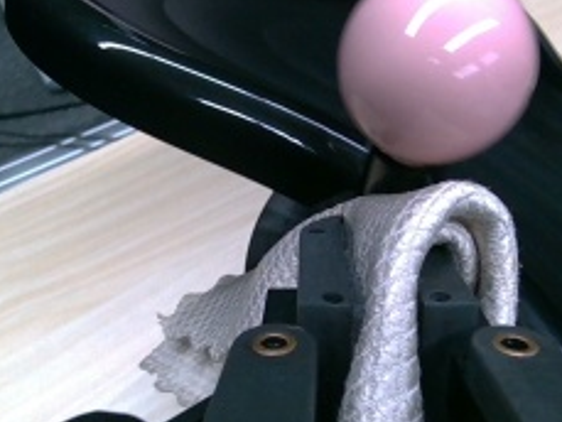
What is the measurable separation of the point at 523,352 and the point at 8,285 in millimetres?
344

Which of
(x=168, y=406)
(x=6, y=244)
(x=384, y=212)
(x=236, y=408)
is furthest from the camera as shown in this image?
(x=6, y=244)

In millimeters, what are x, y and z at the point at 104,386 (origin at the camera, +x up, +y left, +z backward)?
(-101, 101, -308)

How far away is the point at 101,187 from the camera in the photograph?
0.388m

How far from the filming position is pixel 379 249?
0.090 m

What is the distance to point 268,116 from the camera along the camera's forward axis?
128 millimetres

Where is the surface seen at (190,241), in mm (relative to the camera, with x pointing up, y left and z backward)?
(-21, 60, -362)

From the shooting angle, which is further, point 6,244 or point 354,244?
point 6,244

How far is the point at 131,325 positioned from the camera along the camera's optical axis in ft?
1.080

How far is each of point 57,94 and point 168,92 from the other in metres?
1.313

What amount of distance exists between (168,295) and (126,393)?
6.4cm

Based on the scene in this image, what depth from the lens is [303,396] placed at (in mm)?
63

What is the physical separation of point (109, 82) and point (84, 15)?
1.8 cm

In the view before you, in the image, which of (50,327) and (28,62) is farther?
(28,62)

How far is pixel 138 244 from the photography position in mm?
362

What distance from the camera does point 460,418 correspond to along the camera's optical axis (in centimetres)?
7.6

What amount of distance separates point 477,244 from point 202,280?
0.258 meters

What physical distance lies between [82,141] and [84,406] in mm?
1021

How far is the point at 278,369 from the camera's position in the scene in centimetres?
6.8

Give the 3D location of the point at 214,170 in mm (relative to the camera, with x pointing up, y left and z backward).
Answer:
(29, 48, -398)

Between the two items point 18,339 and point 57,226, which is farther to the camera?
point 57,226

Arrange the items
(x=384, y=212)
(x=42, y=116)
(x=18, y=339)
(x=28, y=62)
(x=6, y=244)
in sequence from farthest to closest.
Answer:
(x=28, y=62) > (x=42, y=116) > (x=6, y=244) > (x=18, y=339) > (x=384, y=212)

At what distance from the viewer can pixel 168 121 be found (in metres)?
0.130
